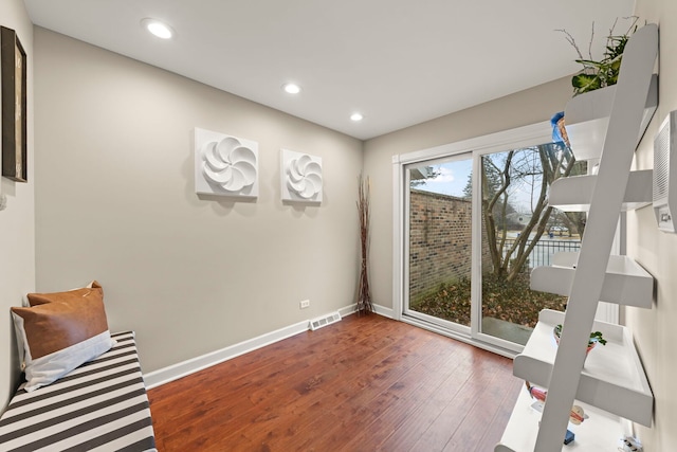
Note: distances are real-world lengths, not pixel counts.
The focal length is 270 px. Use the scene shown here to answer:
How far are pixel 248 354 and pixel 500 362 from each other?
8.07 ft

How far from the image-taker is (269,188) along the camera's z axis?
9.53 feet

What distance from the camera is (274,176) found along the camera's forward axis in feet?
9.68

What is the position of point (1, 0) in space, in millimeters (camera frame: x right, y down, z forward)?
(-1566, -1048, 1237)

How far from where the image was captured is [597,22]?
1.71 m

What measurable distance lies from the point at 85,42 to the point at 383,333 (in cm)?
372

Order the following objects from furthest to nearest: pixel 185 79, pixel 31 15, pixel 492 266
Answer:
1. pixel 492 266
2. pixel 185 79
3. pixel 31 15

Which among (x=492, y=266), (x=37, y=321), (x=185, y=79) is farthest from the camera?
(x=492, y=266)

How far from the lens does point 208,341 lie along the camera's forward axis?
2.47 meters

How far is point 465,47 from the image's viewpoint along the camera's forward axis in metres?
1.94

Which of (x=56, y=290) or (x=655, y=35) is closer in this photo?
(x=655, y=35)

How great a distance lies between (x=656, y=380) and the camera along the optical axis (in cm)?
70

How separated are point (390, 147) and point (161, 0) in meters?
2.78

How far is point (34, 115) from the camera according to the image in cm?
173

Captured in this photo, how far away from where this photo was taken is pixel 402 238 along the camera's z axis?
3.64 m

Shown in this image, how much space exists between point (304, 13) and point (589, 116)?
5.37 ft

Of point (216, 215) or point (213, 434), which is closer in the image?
point (213, 434)

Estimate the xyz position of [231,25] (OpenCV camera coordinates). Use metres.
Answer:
(-0.71, -1.32, 1.76)

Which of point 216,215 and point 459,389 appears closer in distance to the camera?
point 459,389

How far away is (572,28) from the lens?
1753 millimetres

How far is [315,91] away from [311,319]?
2583 millimetres

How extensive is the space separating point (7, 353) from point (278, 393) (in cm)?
155

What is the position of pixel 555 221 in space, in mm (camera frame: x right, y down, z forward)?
(1982, -39, 2426)
